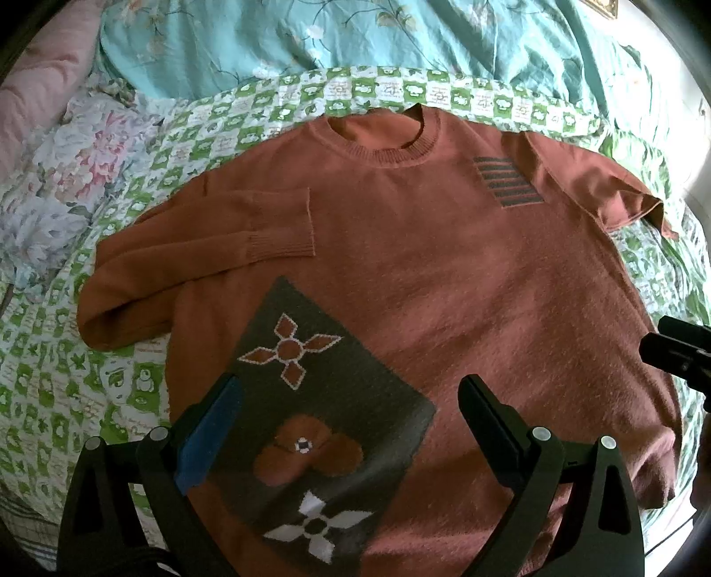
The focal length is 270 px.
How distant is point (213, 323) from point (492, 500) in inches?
9.88

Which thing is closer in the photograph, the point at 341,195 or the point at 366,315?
the point at 366,315

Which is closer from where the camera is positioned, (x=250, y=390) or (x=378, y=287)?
(x=250, y=390)

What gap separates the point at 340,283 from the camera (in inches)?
8.35

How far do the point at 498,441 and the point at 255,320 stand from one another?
0.595 ft

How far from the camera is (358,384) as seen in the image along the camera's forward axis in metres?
0.177

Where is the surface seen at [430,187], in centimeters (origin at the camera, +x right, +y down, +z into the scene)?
(8.7, -11.8, 26.8)

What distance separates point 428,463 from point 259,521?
12.1 cm

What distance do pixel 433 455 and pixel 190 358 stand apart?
19.3cm

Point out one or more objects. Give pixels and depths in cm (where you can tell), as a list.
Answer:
- turquoise floral quilt (355, 40)
- rust-orange sweater (422, 275): 21.6 cm
- pale floral cloth (66, 177)

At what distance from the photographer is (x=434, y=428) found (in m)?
0.162

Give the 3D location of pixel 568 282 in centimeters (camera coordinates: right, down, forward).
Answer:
(20.9, -1.4, 20.2)

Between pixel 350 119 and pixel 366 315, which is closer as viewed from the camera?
pixel 366 315

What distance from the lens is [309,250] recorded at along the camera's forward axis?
22.5 cm

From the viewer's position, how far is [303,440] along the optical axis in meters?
0.159

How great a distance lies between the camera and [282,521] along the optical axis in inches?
5.15

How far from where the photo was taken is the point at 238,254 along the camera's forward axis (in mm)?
222

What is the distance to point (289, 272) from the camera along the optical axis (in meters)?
0.219
